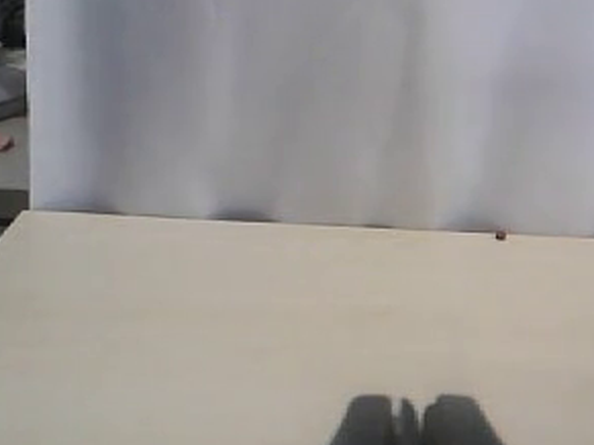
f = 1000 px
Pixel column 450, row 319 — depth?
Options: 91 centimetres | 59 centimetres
59 centimetres
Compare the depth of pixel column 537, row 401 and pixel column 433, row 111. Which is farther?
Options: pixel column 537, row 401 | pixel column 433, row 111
pixel column 433, row 111
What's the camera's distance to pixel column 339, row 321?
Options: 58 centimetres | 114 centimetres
58 centimetres
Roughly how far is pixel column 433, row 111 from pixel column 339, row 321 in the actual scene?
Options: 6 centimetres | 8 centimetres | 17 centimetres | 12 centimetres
17 centimetres
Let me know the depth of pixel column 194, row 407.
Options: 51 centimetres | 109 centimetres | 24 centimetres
51 centimetres
